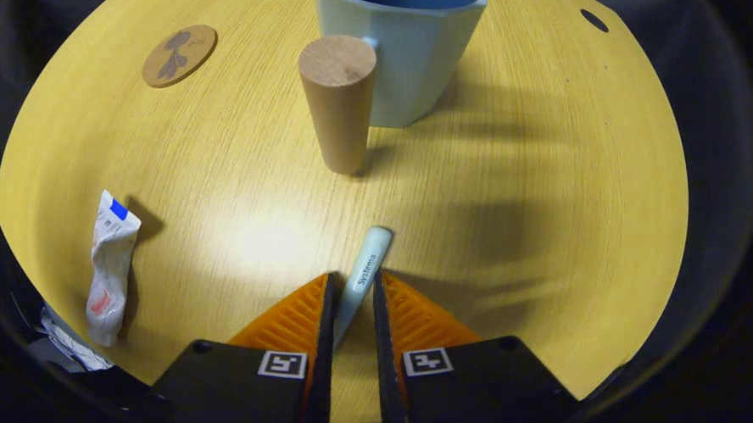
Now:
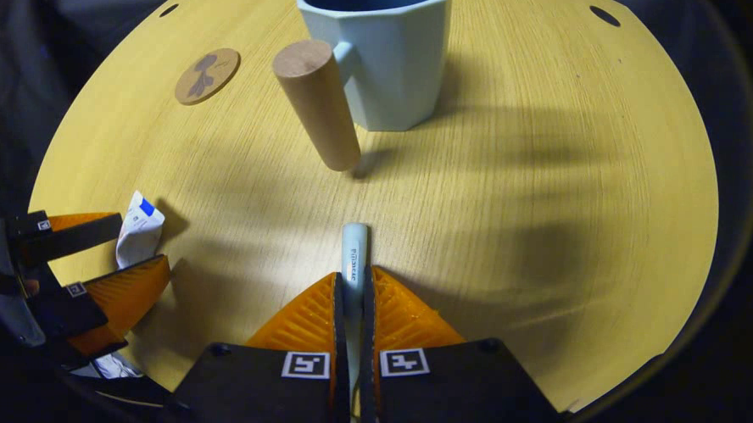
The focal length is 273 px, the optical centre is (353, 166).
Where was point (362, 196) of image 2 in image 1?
[360, 195]
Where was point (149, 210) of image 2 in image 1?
[122, 213]
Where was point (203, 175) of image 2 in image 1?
[178, 170]
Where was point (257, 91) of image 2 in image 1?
[237, 75]
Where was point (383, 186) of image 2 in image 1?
[382, 186]
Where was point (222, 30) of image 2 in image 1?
[197, 5]
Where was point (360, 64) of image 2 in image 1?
[381, 62]
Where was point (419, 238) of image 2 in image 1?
[419, 238]
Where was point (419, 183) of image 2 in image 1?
[418, 183]
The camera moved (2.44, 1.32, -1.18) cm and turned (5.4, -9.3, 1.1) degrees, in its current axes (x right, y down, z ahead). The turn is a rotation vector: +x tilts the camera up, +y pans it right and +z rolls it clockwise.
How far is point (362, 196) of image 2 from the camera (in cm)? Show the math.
In image 1: (360, 195)
Lens distortion: small
With the camera's turn undone = (360, 195) rotated by (-5.4, 9.3, -1.1) degrees = (406, 222)
Shift in x = 406 - 362 = 44 px
Pixels from centre = 406 - 353 = 53 px
Depth = (focal length · move right - pixels from centre · move ahead) / shift = (273 · 2.44 - 53 · (-1.18)) / 44 = (666.12 - (-62.54)) / 44 = 728.66 / 44 = 16.6 cm
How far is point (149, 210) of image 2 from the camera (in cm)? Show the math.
In image 1: (122, 213)
Lens distortion: too large to triangulate
Depth by eye ≈ 16.2 cm
